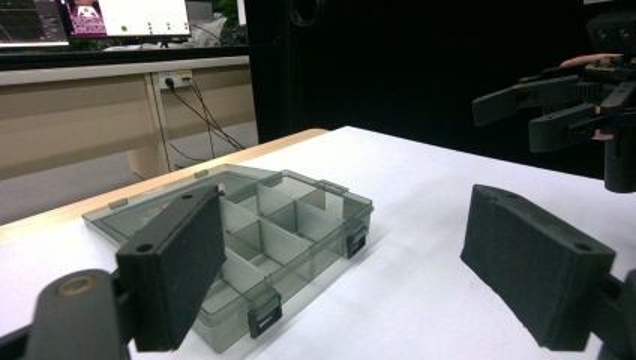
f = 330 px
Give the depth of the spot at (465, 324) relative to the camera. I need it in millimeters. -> 245
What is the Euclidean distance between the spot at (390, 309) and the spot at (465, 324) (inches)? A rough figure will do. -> 2
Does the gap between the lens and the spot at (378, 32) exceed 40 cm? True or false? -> true
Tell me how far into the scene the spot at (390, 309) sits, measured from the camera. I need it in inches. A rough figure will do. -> 10
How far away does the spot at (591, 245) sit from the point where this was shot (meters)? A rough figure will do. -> 0.07
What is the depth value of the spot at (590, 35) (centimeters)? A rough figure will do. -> 27
